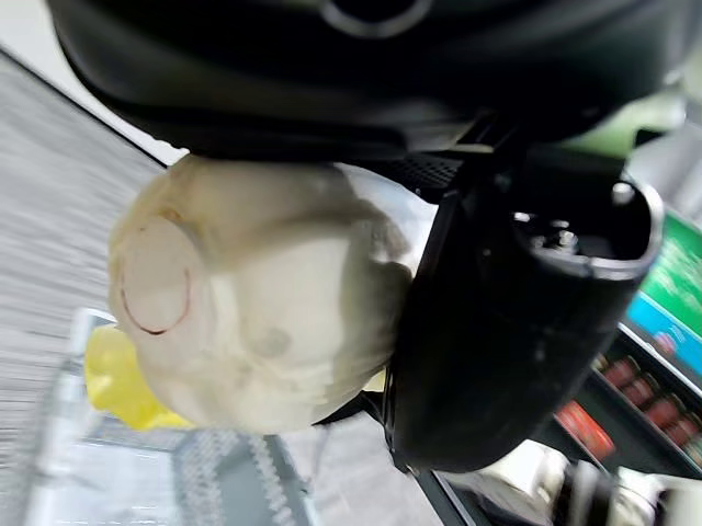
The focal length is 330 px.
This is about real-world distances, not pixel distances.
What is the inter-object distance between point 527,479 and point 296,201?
0.324 m

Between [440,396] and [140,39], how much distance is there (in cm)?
8.0

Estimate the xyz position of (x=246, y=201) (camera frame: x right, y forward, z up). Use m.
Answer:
(-0.025, 0.068, 0.016)

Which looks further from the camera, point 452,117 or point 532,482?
point 532,482

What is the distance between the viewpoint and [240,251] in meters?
0.066

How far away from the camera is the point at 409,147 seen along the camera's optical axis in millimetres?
68

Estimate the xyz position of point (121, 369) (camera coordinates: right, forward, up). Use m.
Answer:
(-0.092, 0.123, -0.034)

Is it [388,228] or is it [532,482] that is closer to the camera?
[388,228]

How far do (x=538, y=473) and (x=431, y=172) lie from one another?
0.310 m

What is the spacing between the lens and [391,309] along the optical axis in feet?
0.248

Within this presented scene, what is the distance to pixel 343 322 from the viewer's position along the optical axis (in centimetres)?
7.0

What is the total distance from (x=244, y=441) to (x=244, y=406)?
535 millimetres

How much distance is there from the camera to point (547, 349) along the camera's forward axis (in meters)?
0.057

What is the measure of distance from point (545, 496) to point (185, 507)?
517mm

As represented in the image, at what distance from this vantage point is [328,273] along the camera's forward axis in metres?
0.068

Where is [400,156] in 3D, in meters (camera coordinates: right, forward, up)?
(0.007, 0.075, 0.027)

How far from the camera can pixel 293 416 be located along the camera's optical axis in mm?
77

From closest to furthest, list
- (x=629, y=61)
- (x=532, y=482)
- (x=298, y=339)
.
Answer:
(x=629, y=61) < (x=298, y=339) < (x=532, y=482)

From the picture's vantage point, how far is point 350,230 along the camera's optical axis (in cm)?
7.3

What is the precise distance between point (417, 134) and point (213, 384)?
0.066 m

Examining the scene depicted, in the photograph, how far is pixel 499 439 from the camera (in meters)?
0.069

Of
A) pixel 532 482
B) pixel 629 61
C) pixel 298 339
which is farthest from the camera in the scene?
pixel 532 482

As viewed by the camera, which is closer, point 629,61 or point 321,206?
point 629,61
